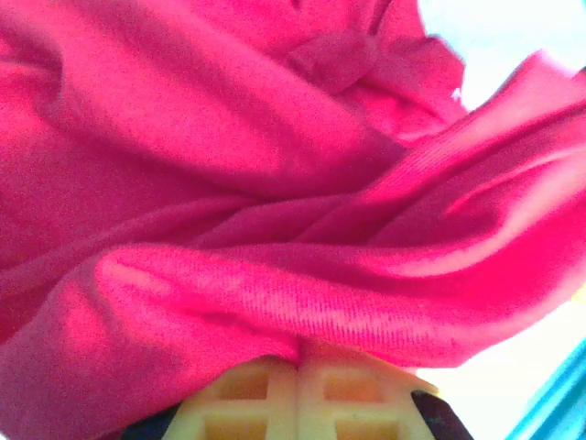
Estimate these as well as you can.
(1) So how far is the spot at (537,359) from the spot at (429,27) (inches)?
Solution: 12.4
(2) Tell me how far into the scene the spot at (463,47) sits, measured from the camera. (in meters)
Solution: 0.354
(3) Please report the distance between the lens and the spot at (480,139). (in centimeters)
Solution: 8.2
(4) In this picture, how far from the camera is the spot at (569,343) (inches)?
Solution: 12.6
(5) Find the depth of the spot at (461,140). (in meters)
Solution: 0.083
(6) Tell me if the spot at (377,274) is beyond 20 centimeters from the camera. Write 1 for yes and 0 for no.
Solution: 0
